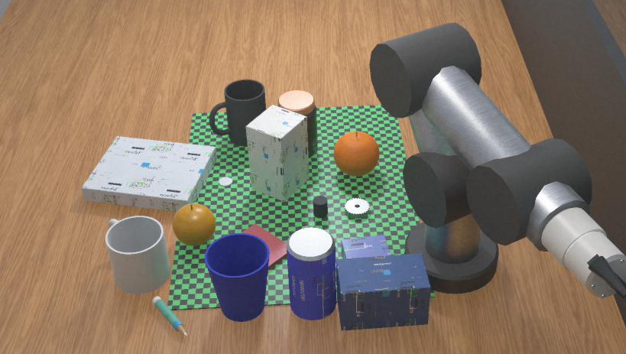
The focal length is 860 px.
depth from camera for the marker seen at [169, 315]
About 1.21 m
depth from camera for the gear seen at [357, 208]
About 1.38 m
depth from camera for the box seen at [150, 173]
About 1.44 m
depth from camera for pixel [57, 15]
About 1.97 m
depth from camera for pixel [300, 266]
About 1.14 m
